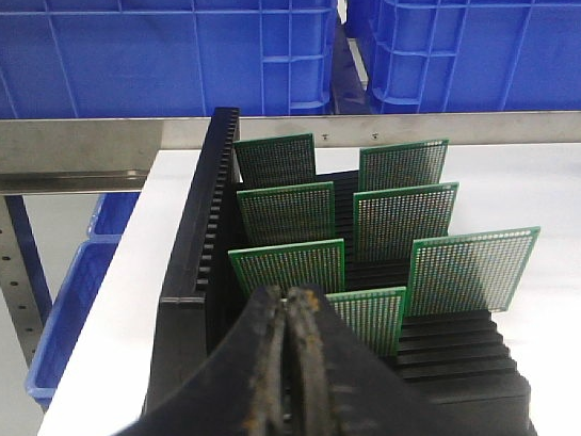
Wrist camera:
Q: For this image, determine the depth of the black slotted rack @ (195, 257).
A: It's roughly 257 millimeters from the lens.
Q: Could you work out the distance between the black slotted rack @ (195, 257) and the surface at (228, 94)?
A: Best guess: 342 millimeters.
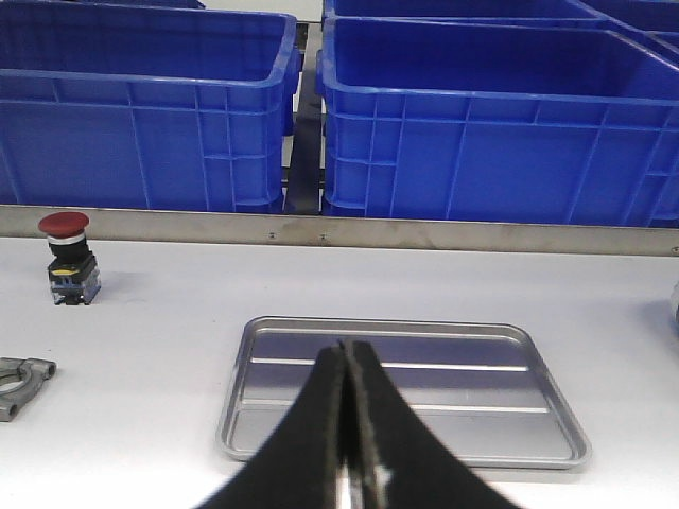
Q: For this image, determine the depth of the surface at (623, 451).
A: It's roughly 347 millimeters from the lens.
Q: Could you work out the distance between the surface at (203, 439) and the surface at (188, 180)?
A: Best guess: 305 millimeters.
